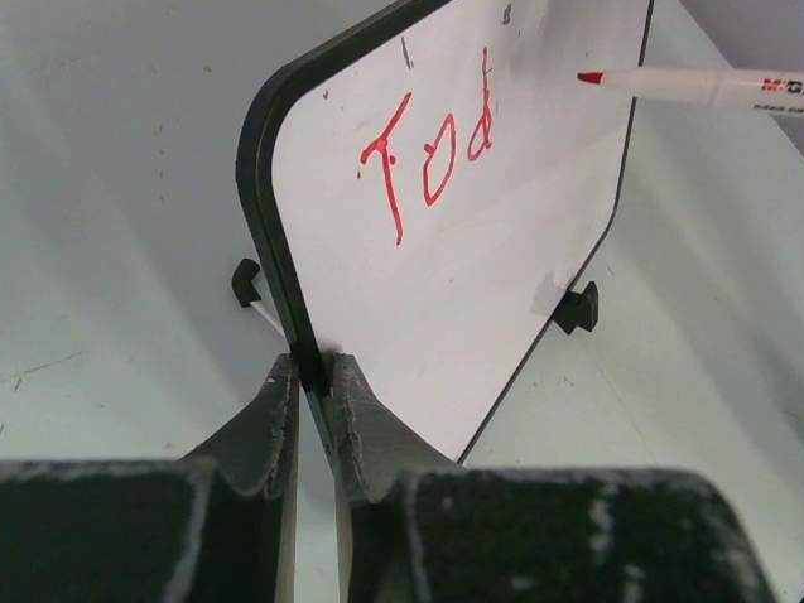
Suppose the arm on whichever side of the frame is closer handles the marker seen at (800, 95). Is that the left-side arm? No
Relative to the marker seen at (800, 95), is the camera's pointing error a leftward one? Yes
